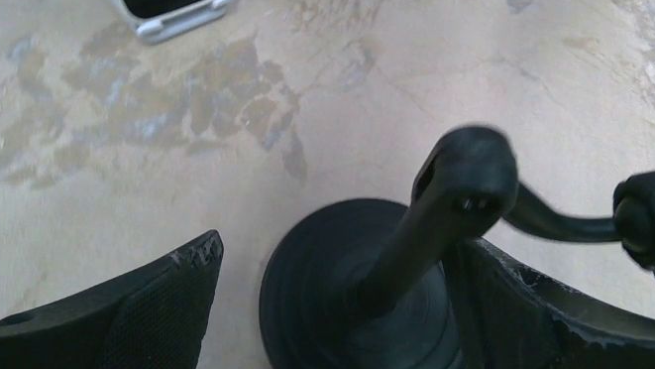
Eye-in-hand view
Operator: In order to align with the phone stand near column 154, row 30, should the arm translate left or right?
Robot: left
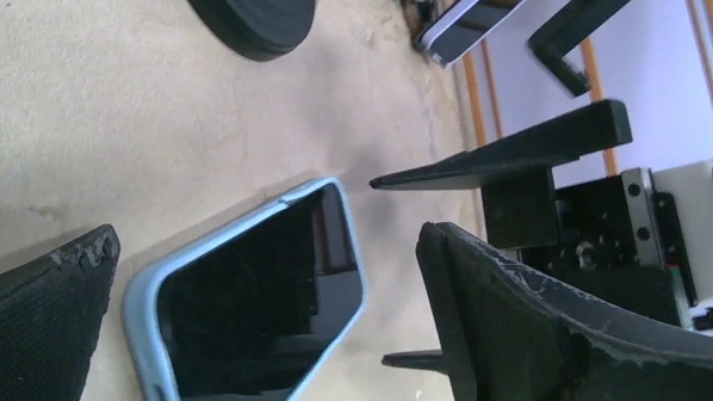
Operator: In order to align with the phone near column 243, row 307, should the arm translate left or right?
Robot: left
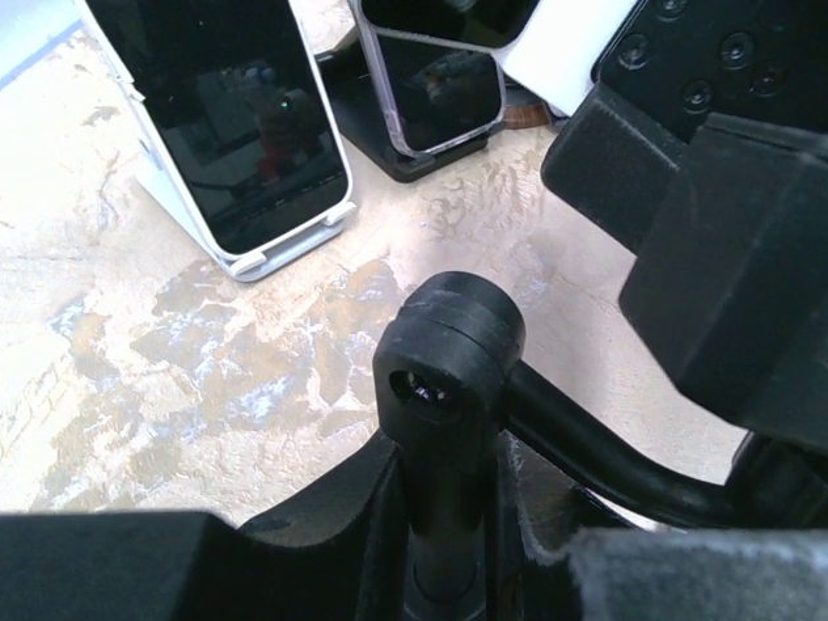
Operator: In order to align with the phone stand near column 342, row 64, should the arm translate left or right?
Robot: left
